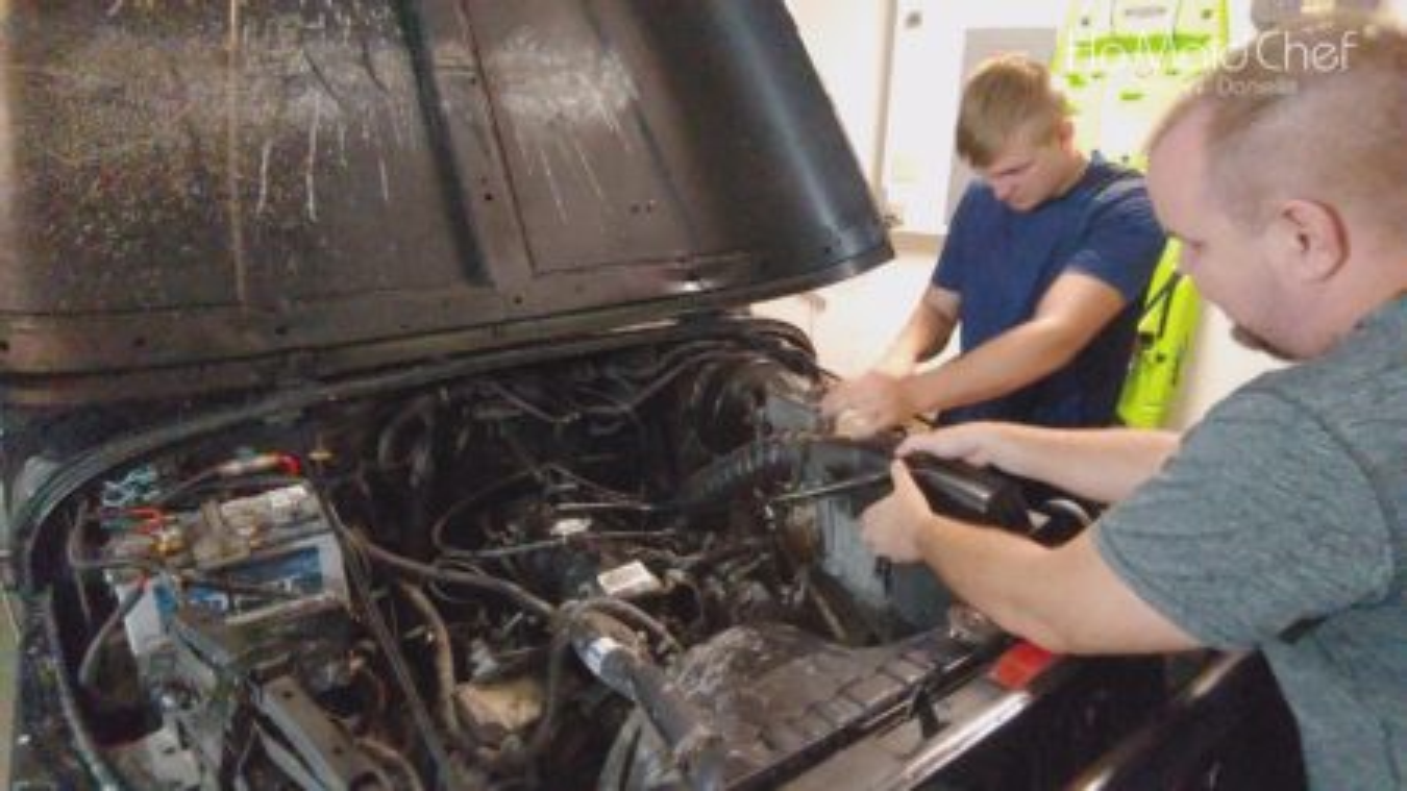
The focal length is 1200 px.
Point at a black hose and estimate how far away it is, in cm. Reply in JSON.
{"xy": [780, 467], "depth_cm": 175.1}
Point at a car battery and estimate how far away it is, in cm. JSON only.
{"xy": [232, 561], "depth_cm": 142.3}
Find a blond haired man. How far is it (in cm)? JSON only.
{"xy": [1020, 273], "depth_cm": 229.7}
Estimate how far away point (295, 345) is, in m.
1.634
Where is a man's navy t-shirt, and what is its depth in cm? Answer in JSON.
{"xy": [1030, 267], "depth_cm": 227.5}
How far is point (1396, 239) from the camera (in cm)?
110.7
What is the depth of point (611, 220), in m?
1.948
